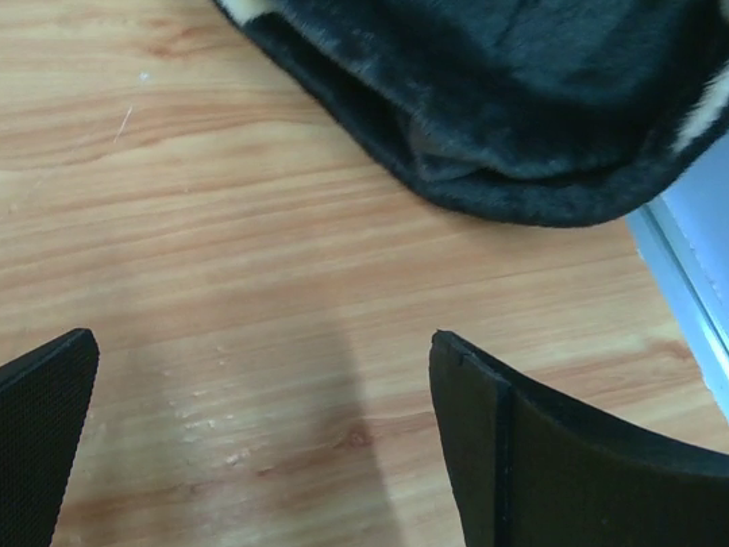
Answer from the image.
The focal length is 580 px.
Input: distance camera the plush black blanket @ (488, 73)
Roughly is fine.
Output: 19cm
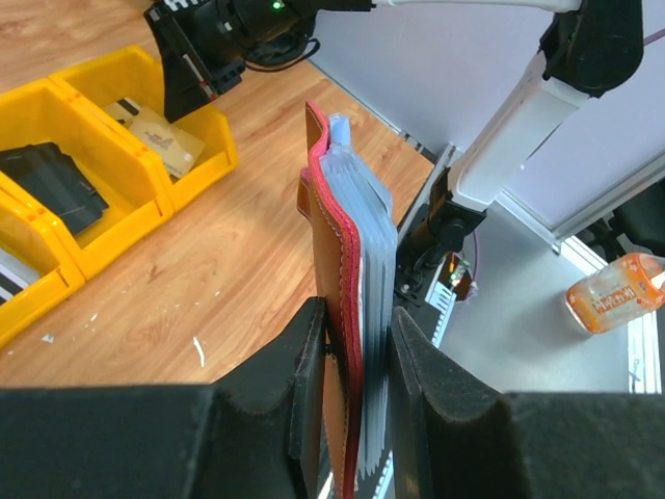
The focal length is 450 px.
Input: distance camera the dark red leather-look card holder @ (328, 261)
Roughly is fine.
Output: 12cm
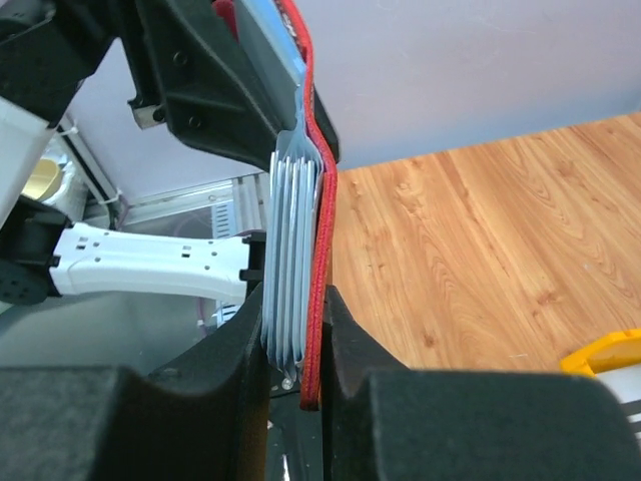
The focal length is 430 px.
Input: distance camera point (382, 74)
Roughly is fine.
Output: 67cm
